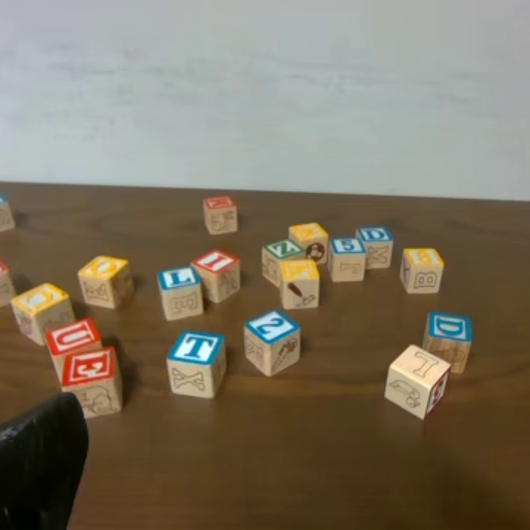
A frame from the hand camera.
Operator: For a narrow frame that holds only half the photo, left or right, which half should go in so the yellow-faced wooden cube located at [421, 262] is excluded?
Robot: left
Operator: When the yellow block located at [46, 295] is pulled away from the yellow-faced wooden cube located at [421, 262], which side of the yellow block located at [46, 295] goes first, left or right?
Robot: left
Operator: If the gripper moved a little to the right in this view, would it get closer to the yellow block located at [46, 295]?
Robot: no
